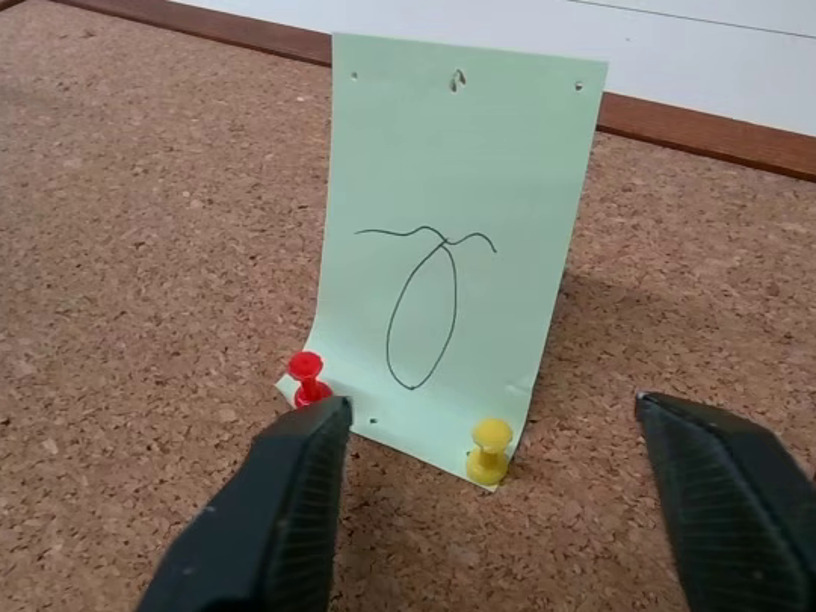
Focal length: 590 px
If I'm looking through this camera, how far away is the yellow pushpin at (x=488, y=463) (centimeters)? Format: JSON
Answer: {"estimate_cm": 10.6}
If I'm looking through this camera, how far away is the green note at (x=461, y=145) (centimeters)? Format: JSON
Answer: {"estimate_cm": 11.6}
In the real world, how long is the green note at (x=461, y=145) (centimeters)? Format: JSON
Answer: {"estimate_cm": 7.8}
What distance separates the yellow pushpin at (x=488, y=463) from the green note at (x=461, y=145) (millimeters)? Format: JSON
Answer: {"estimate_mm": 62}
